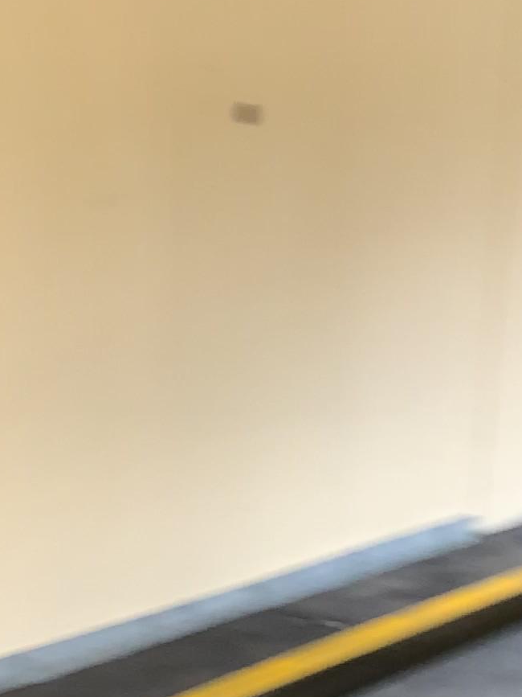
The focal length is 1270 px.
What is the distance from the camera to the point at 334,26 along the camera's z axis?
16.9 feet

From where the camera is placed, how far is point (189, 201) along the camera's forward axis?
196 inches

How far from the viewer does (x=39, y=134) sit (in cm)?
462

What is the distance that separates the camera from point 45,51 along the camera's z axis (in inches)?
180

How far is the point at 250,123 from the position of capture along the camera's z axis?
505cm

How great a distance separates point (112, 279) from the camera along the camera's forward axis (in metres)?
4.87
